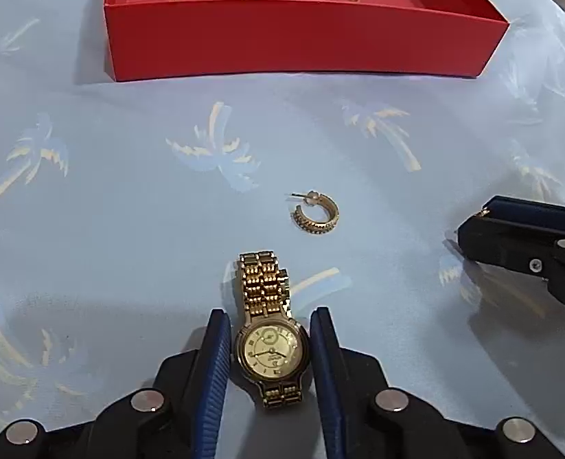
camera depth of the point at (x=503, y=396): 13.2 cm
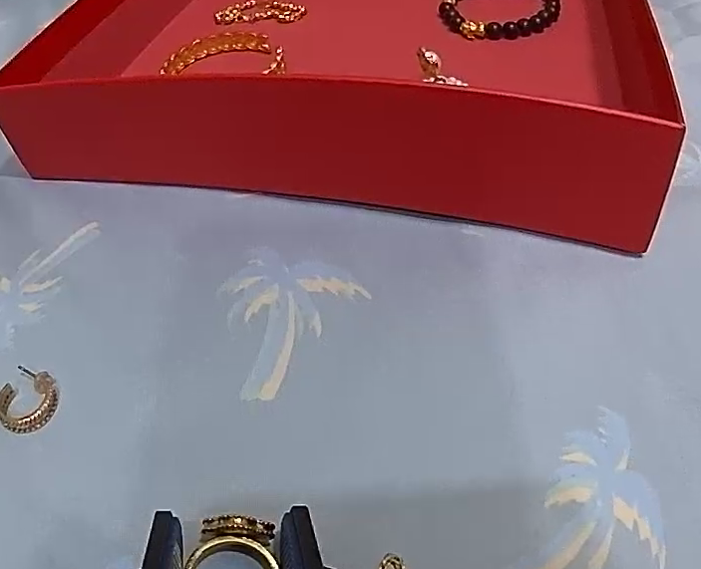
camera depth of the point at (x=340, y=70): 26.2 cm
